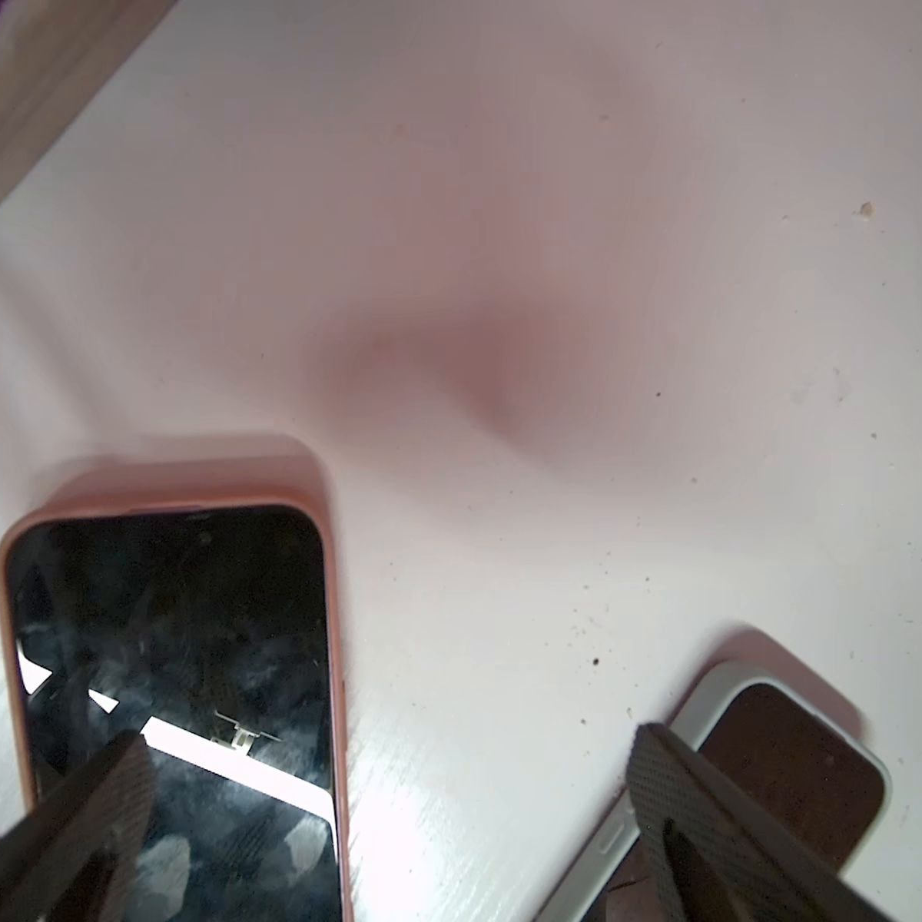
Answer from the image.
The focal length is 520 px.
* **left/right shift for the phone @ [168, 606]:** Left 0.052 m.
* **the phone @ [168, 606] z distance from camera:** 0.121 m.
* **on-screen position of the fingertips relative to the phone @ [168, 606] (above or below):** Below.
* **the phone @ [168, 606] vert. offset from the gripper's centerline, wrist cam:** Up 0.004 m.
